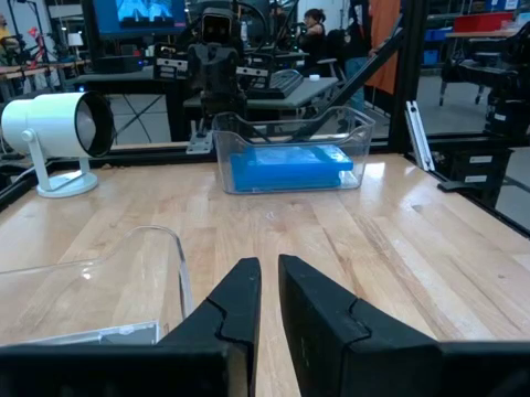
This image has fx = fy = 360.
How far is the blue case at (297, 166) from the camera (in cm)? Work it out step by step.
True span ~ 20.1 cm
Edges: (232, 169), (352, 165)
Apparent span = sqrt((352 - 232)**2 + (169 - 165)**2) = 120 px
Distance = focal length * true span / apparent span = 360 * 20.1 / 120 = 60.3 cm
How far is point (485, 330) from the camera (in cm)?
30.9
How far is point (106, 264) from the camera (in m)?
0.435
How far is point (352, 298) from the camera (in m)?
0.075
